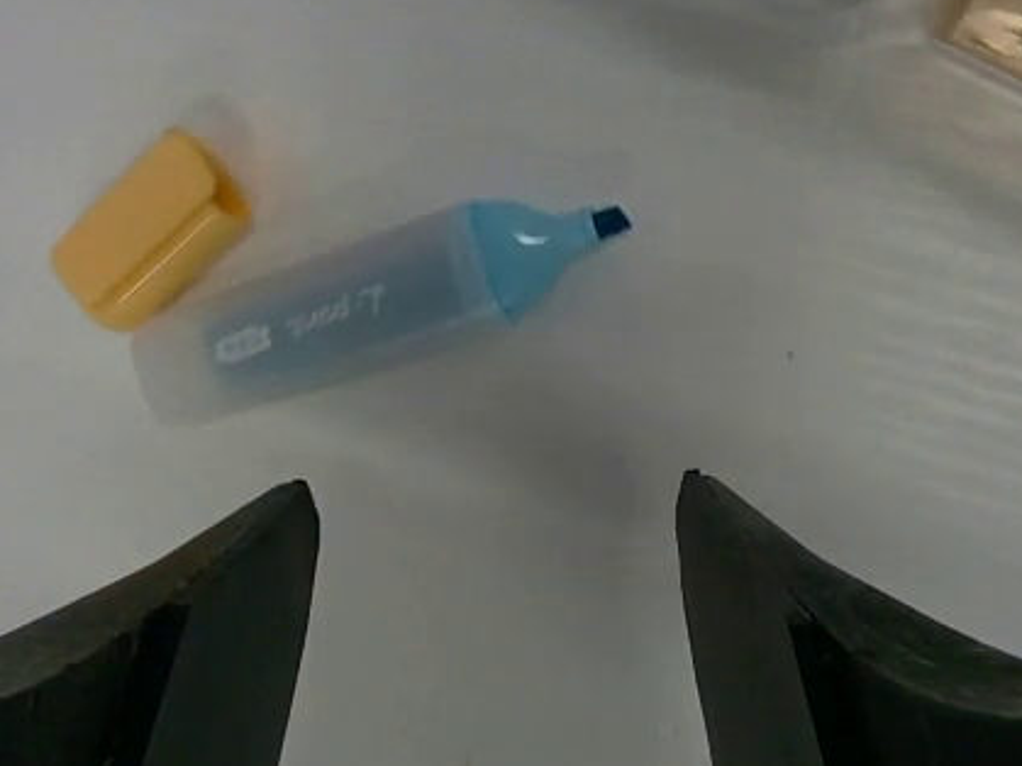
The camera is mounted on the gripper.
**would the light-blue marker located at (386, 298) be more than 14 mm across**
yes

